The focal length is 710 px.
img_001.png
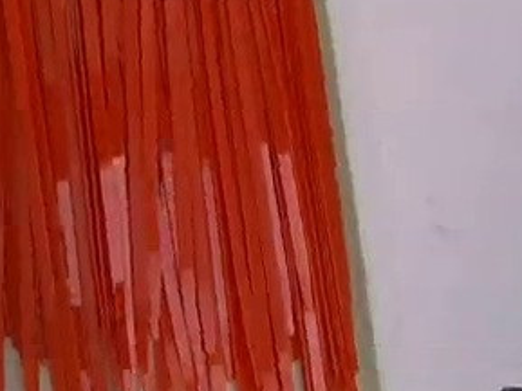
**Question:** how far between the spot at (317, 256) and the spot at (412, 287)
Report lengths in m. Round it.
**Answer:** 0.05

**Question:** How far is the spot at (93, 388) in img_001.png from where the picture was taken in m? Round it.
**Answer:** 0.28

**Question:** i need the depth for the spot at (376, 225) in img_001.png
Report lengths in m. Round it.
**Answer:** 0.33

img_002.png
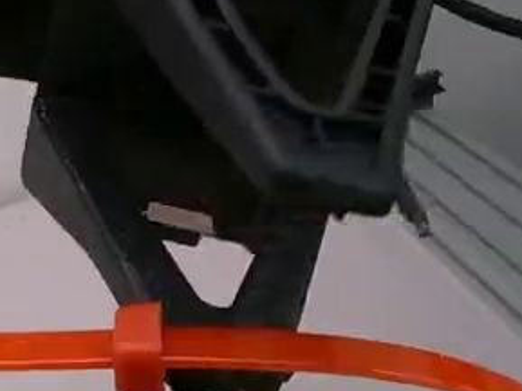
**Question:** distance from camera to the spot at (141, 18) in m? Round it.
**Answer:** 0.10

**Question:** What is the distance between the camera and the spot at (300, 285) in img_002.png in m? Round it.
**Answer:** 0.12

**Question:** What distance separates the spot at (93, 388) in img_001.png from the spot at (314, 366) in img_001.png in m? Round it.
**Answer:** 0.09

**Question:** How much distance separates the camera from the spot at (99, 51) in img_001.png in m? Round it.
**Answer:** 0.29

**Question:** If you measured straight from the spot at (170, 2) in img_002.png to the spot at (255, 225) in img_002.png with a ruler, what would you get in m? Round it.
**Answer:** 0.07

